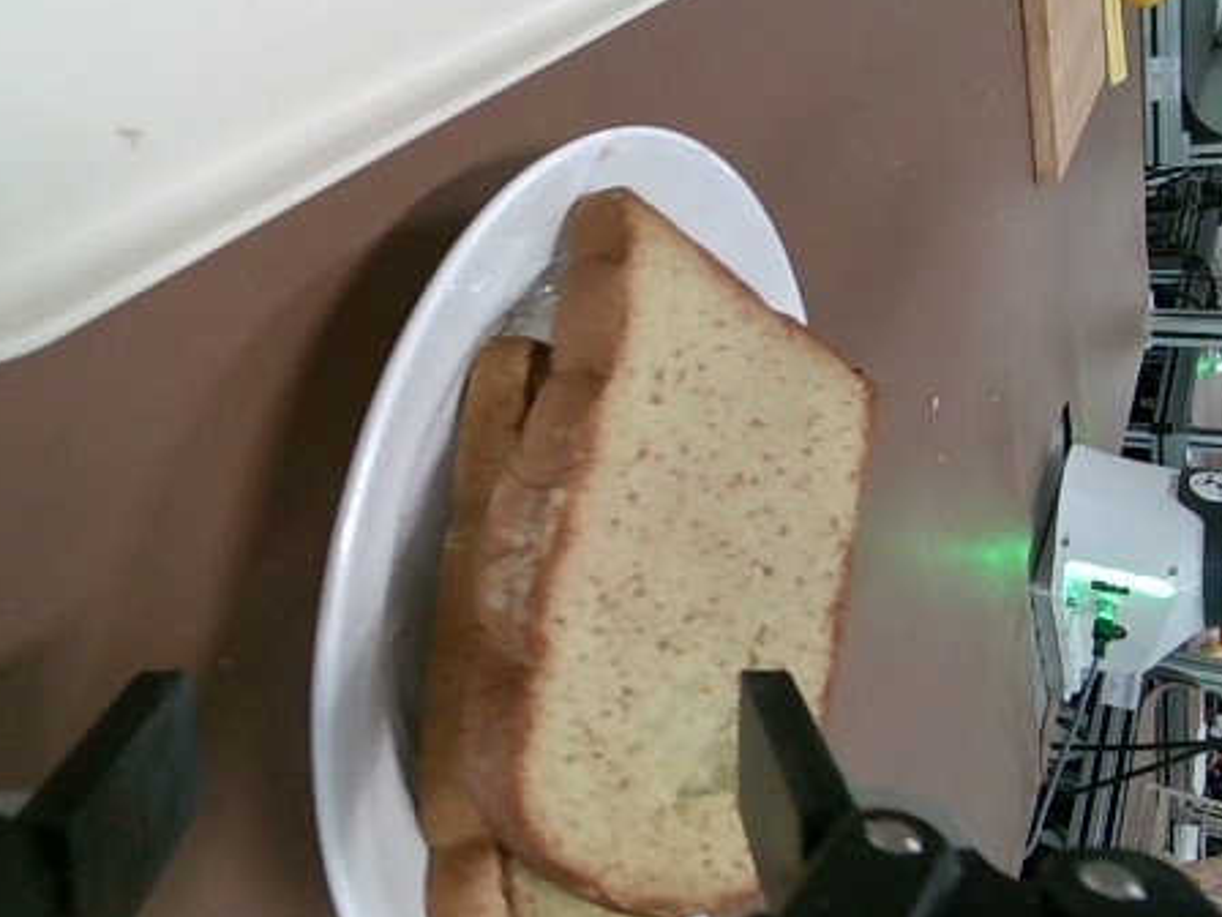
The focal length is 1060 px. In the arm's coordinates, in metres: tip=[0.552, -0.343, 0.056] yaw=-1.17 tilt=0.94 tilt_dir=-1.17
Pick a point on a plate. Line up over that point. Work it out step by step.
Plate: at (375, 607)
Going straight down, the gripper lands at: (338, 659)
Offset right in the image ≈ 0.019 m
Offset up in the image ≈ 0.001 m
Image right, in the arm's axes = (cos(yaw), sin(yaw)) = (cos(-1.17), sin(-1.17)) = (0.390, -0.921)
Image up, in the arm's axes = (-sin(yaw), cos(yaw)) = (0.921, 0.390)
Move = offset right · image right + offset up · image up = 0.019 · (0.390, -0.921) + 0.001 · (0.921, 0.390) = (0.008, -0.017) m
Goal = tip + move = (0.552, -0.343) + (0.008, -0.017) = (0.560, -0.360) m
Distance to move = √(0.008² + (-0.017)²) = 0.019 m
Lined up before moving (within 0.02 m)? 0.019 < 0.02, so yes
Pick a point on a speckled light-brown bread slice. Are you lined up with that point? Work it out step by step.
Speckled light-brown bread slice: at (672, 517)
Going straight down, the gripper lands at: (338, 659)
Offset right in the image ≈ 0.079 m
Offset up in the image ≈ 0.009 m
Image right, in the arm's axes = (cos(yaw), sin(yaw)) = (cos(-1.17), sin(-1.17)) = (0.390, -0.921)
Image up, in the arm's axes = (-sin(yaw), cos(yaw)) = (0.921, 0.390)
Move = offset right · image right + offset up · image up = 0.079 · (0.390, -0.921) + 0.009 · (0.921, 0.390) = (0.039, -0.069) m
Goal = tip + move = (0.552, -0.343) + (0.039, -0.069) = (0.591, -0.412) m
Distance to move = √(0.039² + (-0.069)²) = 0.079 m
Lined up (within 0.02 m)? 0.079 ≥ 0.02, so no
